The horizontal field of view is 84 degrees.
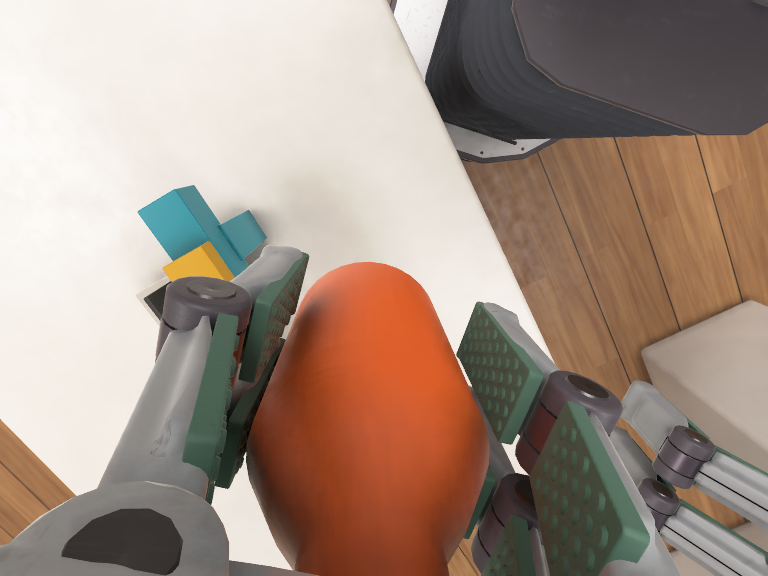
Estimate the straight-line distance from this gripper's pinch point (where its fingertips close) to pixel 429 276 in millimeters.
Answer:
562

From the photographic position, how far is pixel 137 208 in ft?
2.091

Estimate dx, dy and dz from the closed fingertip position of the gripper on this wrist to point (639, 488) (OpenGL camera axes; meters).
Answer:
(0.120, -0.067, -0.069)

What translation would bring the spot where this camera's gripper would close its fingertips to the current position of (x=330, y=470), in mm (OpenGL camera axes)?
(-6, -7, 52)

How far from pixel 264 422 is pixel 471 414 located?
0.044 metres

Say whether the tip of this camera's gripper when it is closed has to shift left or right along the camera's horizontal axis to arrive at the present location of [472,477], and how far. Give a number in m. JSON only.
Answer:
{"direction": "right", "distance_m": 0.021}

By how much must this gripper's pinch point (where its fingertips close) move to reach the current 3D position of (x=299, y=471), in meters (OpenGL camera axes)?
(-0.012, -0.009, 0.049)

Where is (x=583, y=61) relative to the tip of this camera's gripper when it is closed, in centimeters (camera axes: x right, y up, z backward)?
(19.3, 24.0, -28.1)

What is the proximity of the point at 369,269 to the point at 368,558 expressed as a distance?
100 mm

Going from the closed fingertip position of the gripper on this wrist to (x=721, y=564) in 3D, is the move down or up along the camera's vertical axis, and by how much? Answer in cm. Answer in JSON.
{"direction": "down", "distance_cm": 8.9}

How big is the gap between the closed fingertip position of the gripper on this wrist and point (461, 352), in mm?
32

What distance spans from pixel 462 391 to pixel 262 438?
0.142 feet

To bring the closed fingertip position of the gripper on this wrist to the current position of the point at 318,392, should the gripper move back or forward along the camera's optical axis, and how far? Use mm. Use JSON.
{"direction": "back", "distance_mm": 41}

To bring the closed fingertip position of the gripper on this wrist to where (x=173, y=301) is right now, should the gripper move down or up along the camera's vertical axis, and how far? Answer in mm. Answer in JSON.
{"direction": "up", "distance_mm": 22}

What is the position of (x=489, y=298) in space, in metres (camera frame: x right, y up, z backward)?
(0.171, -0.017, -0.696)

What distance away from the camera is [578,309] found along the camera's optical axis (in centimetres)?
159.5

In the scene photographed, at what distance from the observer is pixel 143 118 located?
598 mm

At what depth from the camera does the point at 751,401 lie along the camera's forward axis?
124.0 cm

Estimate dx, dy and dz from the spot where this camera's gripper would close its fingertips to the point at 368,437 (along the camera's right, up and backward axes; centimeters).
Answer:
(0.0, -0.2, 4.9)

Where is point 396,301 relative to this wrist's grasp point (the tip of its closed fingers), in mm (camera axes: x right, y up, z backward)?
(7, 21, 3)
